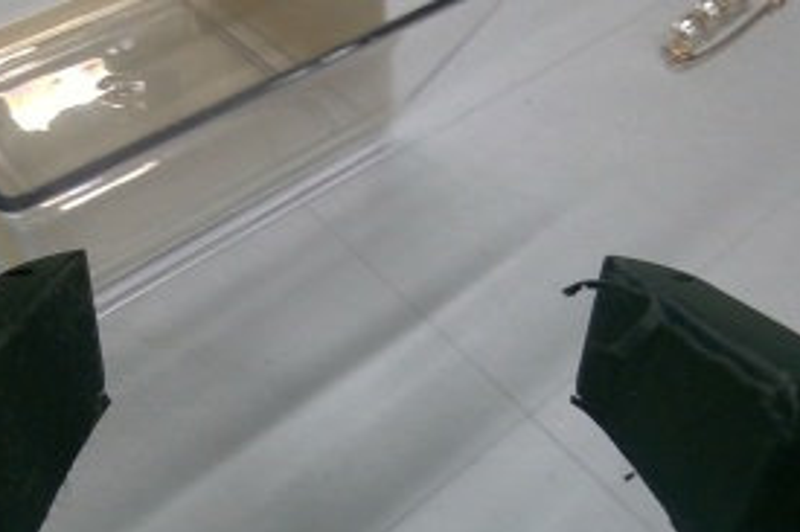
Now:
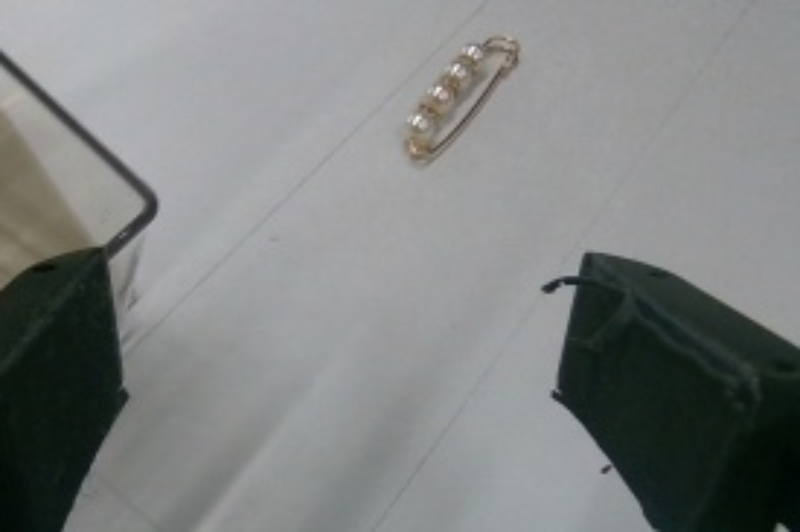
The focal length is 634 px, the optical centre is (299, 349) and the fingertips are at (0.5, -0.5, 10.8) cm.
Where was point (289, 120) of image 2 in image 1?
[550, 9]
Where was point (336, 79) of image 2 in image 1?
out of view
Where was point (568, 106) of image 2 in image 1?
out of view
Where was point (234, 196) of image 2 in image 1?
[493, 59]
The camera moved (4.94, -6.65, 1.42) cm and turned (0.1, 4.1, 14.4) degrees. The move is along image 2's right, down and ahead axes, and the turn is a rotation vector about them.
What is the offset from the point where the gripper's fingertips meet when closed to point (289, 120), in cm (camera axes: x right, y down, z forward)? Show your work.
Same point in image 1: (550, 9)
Lens distortion: small
Without the rotation = (550, 9) rotated by (-0.1, -4.1, -14.4) degrees = (410, -28)
Disparity in y = -28 - 120 = -148 px
Pixels from centre = -28 - 349 = -377 px
Depth = (focal length · move down - pixels from centre · move ahead) / disparity = (634 · (-6.65) - (-377) · 1.42) / (-148) = (-4216.1 - (-535.34)) / (-148) = -3680.76 / (-148) = 24.9 cm
Right of the camera = (x - centre x) · depth / focal length = (289 - 299) · 24.9 / 634 = -0.4 cm
Down from the camera = (y - centre y) · depth / focal length = (120 - 349) · 24.9 / 634 = -9.0 cm
From the fingertips = (right, down, depth) - fingertips = (-0.4, -9.0, 24.9) - (0.5, -0.5, 10.8) = (-0.9, -8.5, 14.1) cm
Would closing now pinch that exact spot? no
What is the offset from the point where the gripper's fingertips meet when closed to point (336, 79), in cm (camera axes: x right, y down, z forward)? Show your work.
Same point in image 1: out of view, so can't triangulate
Estimated depth ≈ 25.3 cm
Right of the camera = (x - centre x) · depth / focal length = (336 - 299) · 25.3 / 634 = 1.5 cm
Down from the camera = (y - centre y) · depth / focal length = (79 - 349) · 25.3 / 634 = -10.8 cm
From the fingertips = (right, down, depth) - fingertips = (1.5, -10.8, 25.3) - (0.5, -0.5, 10.8) = (1.0, -10.3, 14.5) cm
Would closing now pinch that exact spot? no
